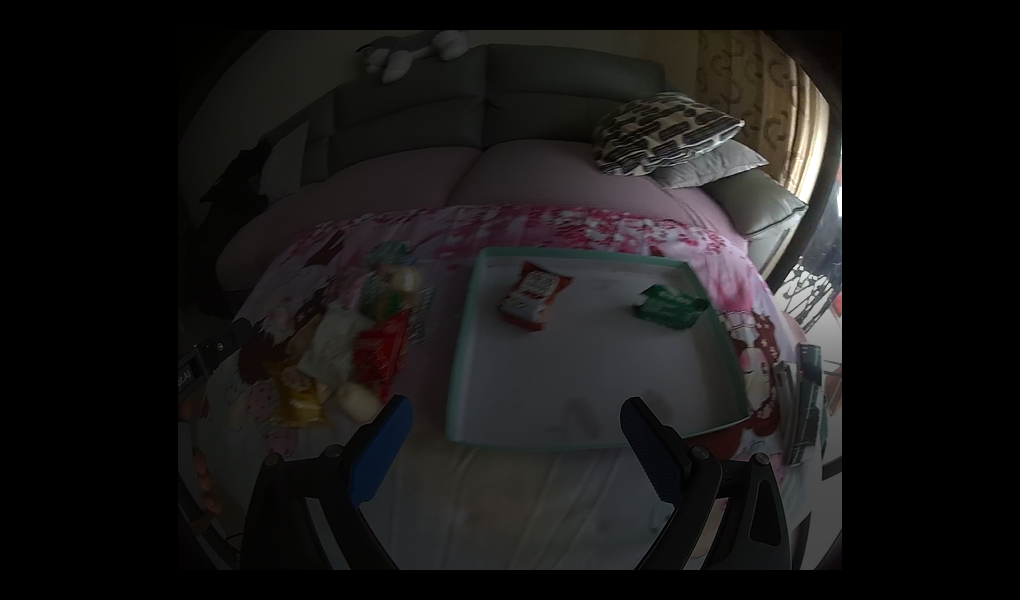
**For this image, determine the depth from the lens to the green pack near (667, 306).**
237 millimeters.

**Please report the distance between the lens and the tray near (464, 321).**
Estimated at 243 millimeters.

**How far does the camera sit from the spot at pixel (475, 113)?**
745 millimeters, roughly.

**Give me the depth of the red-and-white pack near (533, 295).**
Depth: 263 millimeters.

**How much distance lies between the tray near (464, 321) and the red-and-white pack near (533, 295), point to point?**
Roughly 76 millimeters in a straight line.

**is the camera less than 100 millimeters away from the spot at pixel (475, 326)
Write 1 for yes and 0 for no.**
0

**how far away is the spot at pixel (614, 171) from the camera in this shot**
Approximately 500 millimeters.

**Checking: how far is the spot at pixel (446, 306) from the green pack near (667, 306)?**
~250 millimeters

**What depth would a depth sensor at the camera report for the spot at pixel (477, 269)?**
Around 290 millimeters.

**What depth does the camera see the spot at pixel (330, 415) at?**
Roughly 211 millimeters from the viewpoint.

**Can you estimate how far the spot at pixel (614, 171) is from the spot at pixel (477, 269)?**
Estimated: 463 millimeters.

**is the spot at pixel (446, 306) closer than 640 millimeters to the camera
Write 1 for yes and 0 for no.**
1

